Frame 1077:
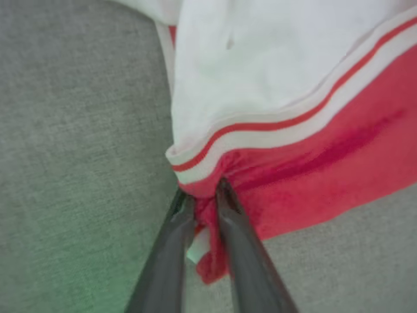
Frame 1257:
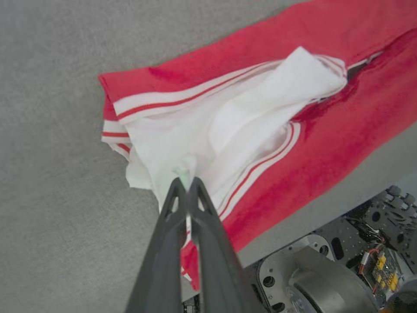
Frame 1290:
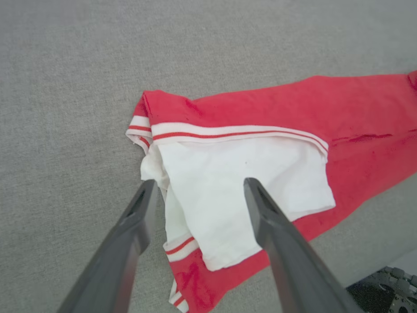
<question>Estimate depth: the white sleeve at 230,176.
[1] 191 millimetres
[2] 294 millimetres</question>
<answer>1</answer>
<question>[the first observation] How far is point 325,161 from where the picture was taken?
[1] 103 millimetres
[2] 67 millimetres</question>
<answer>1</answer>
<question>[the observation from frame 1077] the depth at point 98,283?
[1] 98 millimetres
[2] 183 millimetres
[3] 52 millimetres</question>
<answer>1</answer>
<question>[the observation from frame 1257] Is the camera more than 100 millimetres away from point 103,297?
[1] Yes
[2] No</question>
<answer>1</answer>
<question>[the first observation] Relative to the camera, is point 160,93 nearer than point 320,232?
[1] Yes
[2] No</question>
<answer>1</answer>
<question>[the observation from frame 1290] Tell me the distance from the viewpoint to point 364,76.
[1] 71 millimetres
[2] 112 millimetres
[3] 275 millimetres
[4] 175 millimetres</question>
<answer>3</answer>
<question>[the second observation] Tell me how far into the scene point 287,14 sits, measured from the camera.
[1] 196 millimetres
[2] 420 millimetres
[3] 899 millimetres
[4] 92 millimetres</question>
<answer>1</answer>
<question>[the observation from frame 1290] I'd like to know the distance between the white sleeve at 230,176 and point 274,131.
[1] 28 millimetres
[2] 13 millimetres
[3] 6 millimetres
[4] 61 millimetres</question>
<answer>4</answer>
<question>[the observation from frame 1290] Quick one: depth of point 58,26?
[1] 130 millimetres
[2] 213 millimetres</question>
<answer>2</answer>
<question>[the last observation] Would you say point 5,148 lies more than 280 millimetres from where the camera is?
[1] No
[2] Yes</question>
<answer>1</answer>
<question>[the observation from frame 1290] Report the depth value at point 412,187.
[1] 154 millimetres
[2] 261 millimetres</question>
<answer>2</answer>
